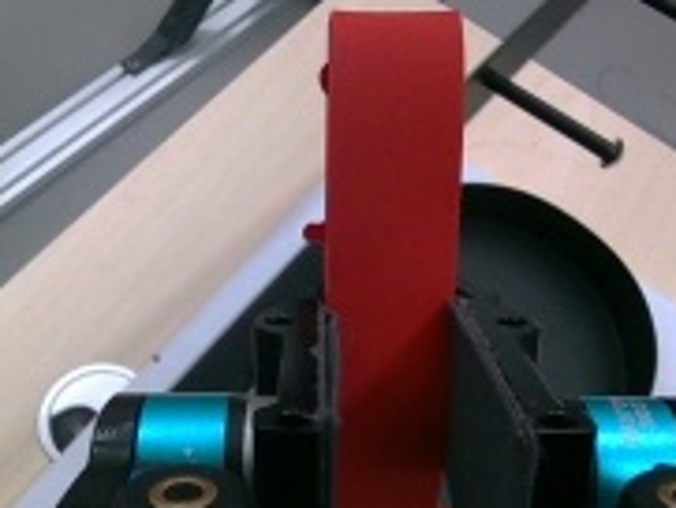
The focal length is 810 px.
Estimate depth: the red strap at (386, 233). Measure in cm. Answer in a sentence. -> The camera is separated from the red strap at (386, 233) by 10.6 centimetres.
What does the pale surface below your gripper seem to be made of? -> Light wood
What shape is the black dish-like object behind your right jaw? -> Round and shallow
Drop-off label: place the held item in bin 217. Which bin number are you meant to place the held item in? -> The held item should go in bin 217.
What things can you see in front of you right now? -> I can see a red object between two black gripper jaws, a round black dish-like object, a black rod, a metal rail and a pale wooden surface.
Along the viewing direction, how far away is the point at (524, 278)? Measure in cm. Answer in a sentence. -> The depth of the point at (524, 278) is 42.7 centimetres.
